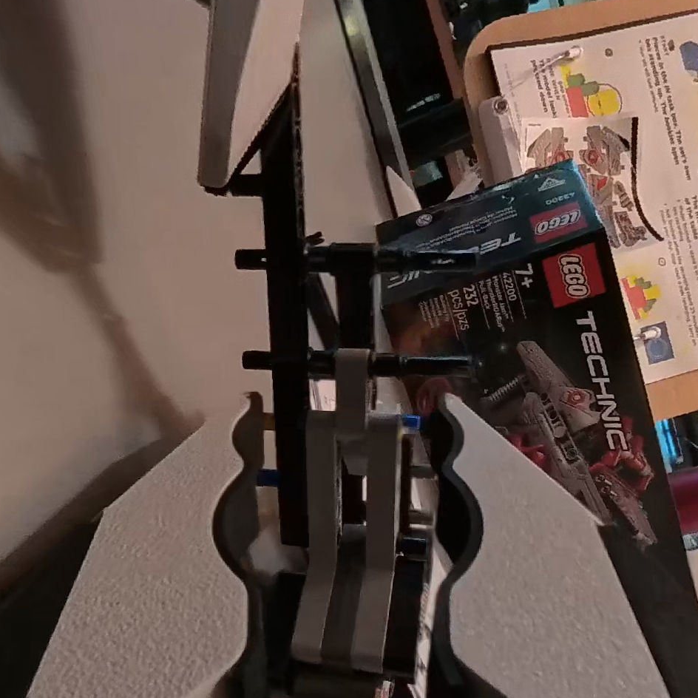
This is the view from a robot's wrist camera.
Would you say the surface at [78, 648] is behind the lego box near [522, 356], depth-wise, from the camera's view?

no

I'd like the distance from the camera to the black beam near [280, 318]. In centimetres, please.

14.2

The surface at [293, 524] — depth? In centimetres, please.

14.9

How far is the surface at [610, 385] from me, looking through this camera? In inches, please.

14.3

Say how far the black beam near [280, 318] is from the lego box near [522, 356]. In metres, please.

0.266

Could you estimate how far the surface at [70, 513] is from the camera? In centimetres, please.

11.1

